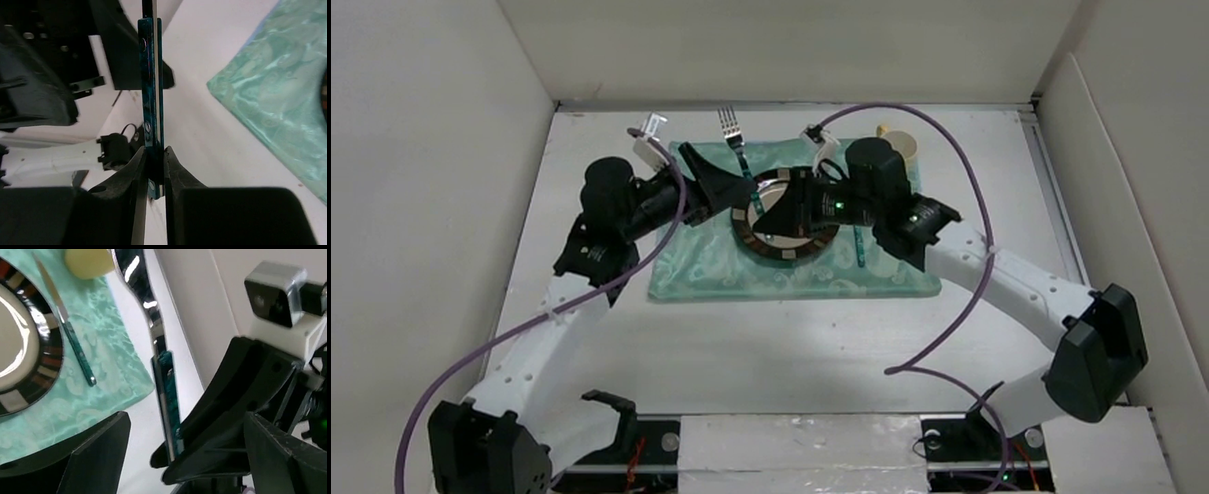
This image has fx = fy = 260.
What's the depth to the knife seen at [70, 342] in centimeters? 44.1 cm
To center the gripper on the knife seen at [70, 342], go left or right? left
